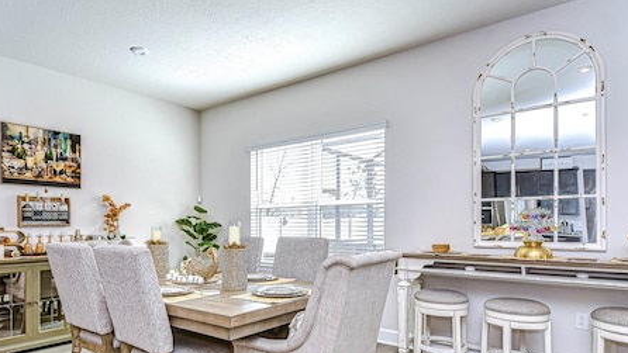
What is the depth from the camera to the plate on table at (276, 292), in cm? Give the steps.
Edge pixels: (252, 291), (308, 291)
Actual size across the line of sight ~ 31.2 cm
Size in the image = 308 - 252 = 56 px
Focal length ~ 410 px
Depth = focal length * actual size / size in the image = 410 * 31.2 / 56 = 228.4 cm
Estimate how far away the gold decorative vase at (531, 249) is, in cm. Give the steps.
Edge pixels: (515, 251), (552, 255)
Actual size across the line of sight ~ 26.7 cm
Size in the image = sqrt((552 - 515)**2 + (255 - 251)**2) = 37 px
Depth = focal length * actual size / size in the image = 410 * 26.7 / 37 = 295.9 cm
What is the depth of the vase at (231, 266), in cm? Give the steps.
Edge pixels: (233, 246), (235, 292)
Actual size across the line of sight ~ 27.6 cm
Size in the image = sqrt((235 - 233)**2 + (292 - 246)**2) = 46 px
Depth = focal length * actual size / size in the image = 410 * 27.6 / 46 = 246.0 cm
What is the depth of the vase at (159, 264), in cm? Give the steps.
Edge pixels: (149, 241), (163, 282)
Actual size across the line of sight ~ 29.1 cm
Size in the image = sqrt((163 - 149)**2 + (282 - 241)**2) = 43 px
Depth = focal length * actual size / size in the image = 410 * 29.1 / 43 = 277.5 cm
